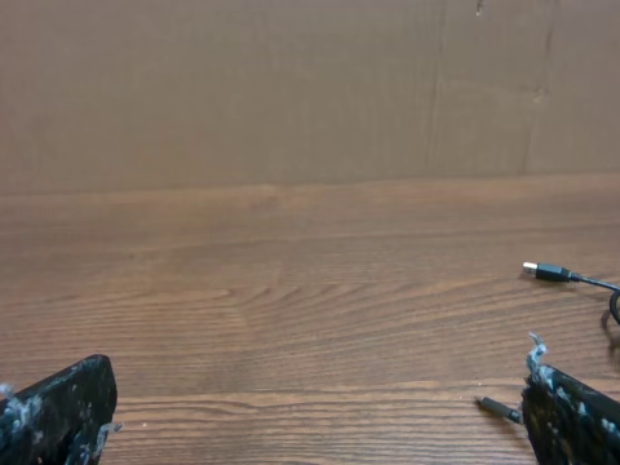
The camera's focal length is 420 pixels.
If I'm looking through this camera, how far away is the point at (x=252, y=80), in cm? 55.9 centimeters
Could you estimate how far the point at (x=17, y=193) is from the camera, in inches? 25.3 inches
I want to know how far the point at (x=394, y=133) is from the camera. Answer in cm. 59.3 centimeters
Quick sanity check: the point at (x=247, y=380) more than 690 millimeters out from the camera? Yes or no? No
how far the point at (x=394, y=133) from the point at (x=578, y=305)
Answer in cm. 33.2 centimeters
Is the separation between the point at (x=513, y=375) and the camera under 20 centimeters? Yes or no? No
